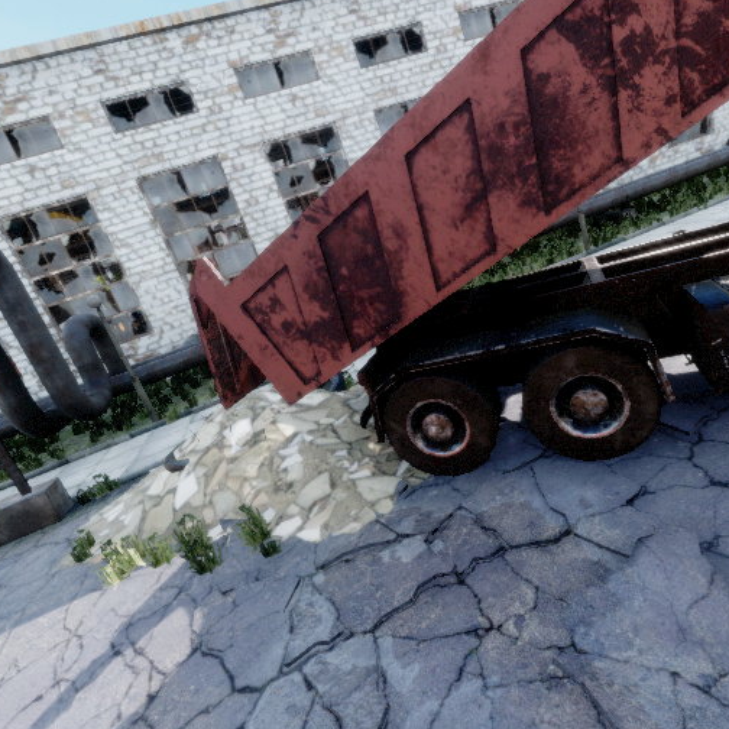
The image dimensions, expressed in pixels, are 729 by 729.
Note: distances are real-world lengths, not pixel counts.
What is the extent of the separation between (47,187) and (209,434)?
552 inches

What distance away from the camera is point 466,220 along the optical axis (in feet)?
13.0

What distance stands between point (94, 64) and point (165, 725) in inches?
738

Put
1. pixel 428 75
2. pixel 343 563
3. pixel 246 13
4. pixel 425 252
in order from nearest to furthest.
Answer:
pixel 425 252 < pixel 343 563 < pixel 246 13 < pixel 428 75

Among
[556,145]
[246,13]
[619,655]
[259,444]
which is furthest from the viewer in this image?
[246,13]

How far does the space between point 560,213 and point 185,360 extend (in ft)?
40.1

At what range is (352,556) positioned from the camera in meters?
4.71

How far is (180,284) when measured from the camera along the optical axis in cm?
1750

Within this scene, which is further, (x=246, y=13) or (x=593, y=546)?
(x=246, y=13)

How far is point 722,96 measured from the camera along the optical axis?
9.85ft

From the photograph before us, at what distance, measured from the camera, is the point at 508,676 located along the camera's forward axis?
302 cm

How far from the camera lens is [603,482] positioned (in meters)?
4.27

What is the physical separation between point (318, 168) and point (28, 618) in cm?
3305

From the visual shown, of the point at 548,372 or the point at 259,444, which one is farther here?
the point at 259,444

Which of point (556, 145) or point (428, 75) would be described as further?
point (428, 75)

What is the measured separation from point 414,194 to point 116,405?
14.9 m

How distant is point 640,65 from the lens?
3.10 m

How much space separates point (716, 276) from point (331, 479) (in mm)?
4646

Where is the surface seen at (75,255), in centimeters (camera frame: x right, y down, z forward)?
(-1896, -731, 3197)

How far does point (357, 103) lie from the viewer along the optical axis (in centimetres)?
1743

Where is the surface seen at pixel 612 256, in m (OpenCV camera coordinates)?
(3.12, -1.35, 5.54)

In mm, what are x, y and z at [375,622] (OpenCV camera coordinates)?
(104, 2077, 3810)

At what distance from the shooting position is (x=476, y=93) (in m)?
3.54
